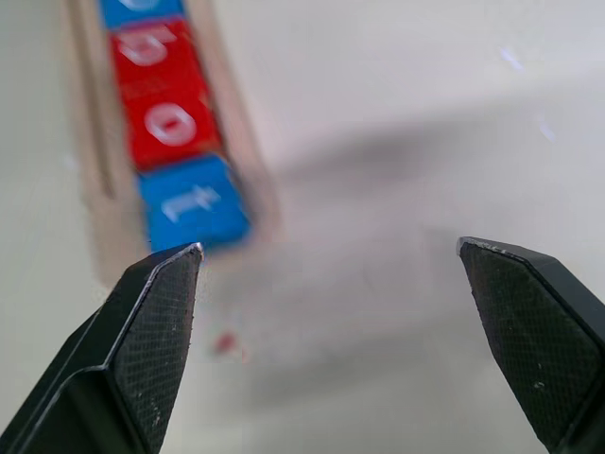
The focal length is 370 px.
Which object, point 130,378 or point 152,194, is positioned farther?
point 152,194

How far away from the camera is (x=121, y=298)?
67 mm

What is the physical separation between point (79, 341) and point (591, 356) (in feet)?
0.272

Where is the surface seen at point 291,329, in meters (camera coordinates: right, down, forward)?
(-0.002, 0.035, 0.125)

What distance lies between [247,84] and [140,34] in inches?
1.77

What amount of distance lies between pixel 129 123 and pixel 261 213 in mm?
57

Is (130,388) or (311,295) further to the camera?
(311,295)

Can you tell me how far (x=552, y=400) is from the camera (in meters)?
0.066

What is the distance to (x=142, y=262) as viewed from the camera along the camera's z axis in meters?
0.078

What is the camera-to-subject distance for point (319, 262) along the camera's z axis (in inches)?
5.24

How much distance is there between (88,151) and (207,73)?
0.186ft

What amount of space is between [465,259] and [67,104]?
0.519 ft

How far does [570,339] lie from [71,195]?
0.154 m

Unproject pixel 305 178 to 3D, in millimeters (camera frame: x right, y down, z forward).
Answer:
(3, -18, 144)

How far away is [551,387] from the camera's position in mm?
66

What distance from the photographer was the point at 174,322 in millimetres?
80

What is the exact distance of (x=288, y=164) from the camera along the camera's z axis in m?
0.145

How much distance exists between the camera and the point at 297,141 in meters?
0.149

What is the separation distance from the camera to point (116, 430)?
0.198ft

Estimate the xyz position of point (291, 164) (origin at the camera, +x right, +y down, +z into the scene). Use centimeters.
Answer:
(-0.2, -2.4, 14.5)
